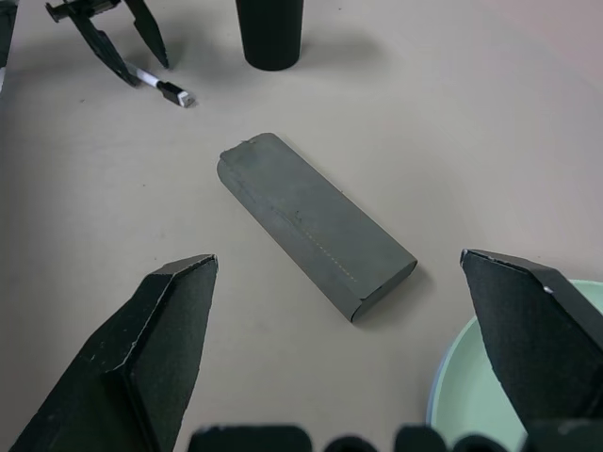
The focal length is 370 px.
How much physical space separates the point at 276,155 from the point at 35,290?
7.00 inches

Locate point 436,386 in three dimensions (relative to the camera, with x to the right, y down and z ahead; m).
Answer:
(0.067, 0.076, 0.175)

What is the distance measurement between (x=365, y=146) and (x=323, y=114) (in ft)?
0.17

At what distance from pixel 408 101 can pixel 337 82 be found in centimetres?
7.0

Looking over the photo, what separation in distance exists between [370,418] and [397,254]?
0.293 ft

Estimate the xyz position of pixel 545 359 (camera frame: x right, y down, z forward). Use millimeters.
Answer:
(48, 25, 70)

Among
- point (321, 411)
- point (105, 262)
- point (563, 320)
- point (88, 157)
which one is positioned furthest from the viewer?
point (88, 157)

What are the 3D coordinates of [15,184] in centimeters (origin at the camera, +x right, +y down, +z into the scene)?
(-21.4, -3.3, 28.0)

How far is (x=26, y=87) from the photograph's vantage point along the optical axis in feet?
1.15

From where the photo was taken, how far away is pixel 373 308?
227 mm

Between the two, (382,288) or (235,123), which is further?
(235,123)

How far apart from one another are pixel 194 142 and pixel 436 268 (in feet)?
0.70

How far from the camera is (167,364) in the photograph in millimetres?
71

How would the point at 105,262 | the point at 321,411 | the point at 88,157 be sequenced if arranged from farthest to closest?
the point at 88,157 > the point at 105,262 > the point at 321,411

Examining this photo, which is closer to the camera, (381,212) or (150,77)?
(381,212)

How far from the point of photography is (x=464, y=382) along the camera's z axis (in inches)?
7.59

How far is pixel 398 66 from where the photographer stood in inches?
14.93

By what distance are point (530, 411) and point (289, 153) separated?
220mm

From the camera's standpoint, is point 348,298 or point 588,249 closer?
point 348,298

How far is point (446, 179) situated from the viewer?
289 millimetres

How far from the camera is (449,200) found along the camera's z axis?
27.7 centimetres

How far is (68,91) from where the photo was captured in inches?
13.68

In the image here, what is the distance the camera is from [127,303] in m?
0.07
